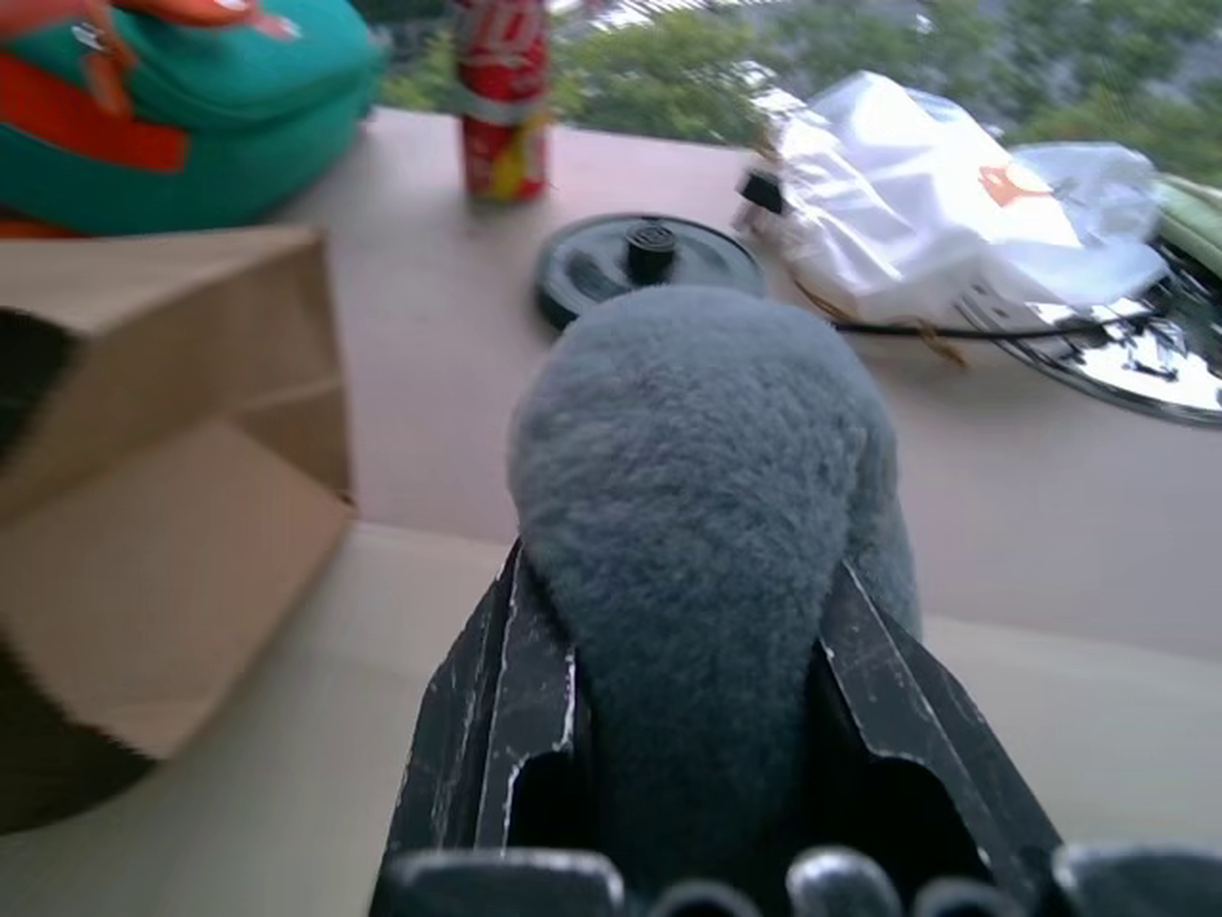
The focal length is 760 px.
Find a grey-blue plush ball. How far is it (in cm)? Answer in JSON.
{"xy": [701, 449], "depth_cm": 6.8}
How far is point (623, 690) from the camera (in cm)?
6.3
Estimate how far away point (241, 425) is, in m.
0.201
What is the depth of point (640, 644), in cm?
6.3
